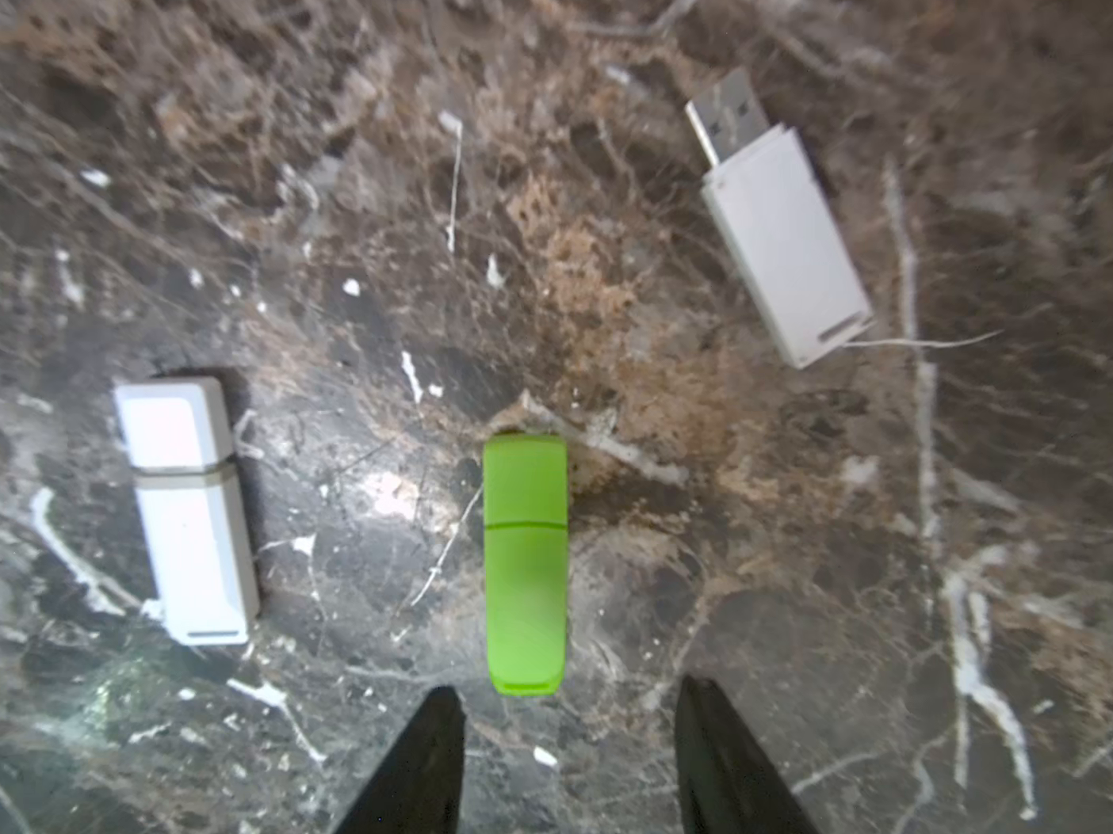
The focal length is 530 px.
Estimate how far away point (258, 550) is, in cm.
12.4
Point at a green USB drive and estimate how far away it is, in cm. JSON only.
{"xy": [525, 561], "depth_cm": 11.8}
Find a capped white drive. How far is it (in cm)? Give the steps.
Location: (189, 511)
Endpoints: (166, 378), (222, 645)
Size in pixels = √((222 - 166)² + (645 - 378)²) = 273 px
Physical size ≈ 5.8 cm
Distance from the camera = focal length · physical size / size in pixels = 530 · 5.8 / 273 = 11.3 cm
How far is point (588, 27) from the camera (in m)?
0.101
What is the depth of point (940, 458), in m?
0.124
